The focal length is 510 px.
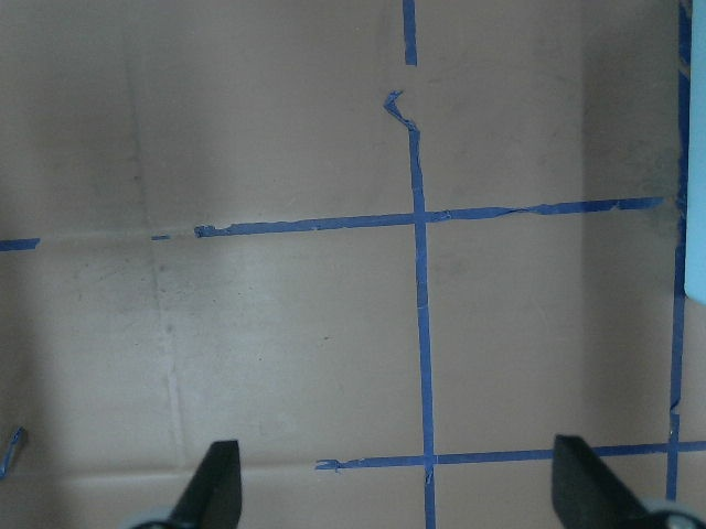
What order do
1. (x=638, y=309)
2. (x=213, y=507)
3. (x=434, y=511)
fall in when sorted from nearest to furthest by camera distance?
(x=213, y=507) → (x=638, y=309) → (x=434, y=511)

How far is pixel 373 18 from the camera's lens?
0.445 m

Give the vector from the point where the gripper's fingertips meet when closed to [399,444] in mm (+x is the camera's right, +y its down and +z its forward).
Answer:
(29, 122, 345)

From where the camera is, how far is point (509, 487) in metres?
0.508

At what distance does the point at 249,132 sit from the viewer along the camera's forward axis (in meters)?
0.463

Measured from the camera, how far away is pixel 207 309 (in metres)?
0.489

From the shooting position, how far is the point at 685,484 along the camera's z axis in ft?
1.656

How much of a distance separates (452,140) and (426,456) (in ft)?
1.008

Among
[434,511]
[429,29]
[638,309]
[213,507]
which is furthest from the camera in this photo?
[434,511]

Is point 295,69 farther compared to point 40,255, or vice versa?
point 40,255

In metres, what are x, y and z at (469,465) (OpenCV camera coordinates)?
(0.109, 0.203, 0.506)

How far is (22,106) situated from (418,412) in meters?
0.469

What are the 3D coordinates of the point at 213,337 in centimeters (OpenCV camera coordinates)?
(-14.1, 7.4, 49.3)

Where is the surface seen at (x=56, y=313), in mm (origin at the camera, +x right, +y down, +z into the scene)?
(-294, 51, 493)

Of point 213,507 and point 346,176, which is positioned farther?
point 346,176

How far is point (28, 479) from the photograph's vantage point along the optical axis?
0.521 meters

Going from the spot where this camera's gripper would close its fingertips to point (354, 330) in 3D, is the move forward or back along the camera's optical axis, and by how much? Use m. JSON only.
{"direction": "forward", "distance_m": 0.328}

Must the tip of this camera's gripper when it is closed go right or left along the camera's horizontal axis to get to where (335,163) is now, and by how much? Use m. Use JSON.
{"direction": "left", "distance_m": 0.033}

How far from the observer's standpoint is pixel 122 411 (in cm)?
50.7

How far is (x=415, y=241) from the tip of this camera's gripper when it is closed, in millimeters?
326

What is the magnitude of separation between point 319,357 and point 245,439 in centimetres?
11.4

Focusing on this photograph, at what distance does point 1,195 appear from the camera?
1.565 ft

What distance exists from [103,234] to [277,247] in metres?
0.165

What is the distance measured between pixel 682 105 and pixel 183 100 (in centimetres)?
44.5

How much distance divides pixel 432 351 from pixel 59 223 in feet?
1.229

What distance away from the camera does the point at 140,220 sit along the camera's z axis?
477 mm

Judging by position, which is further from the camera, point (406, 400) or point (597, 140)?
point (406, 400)
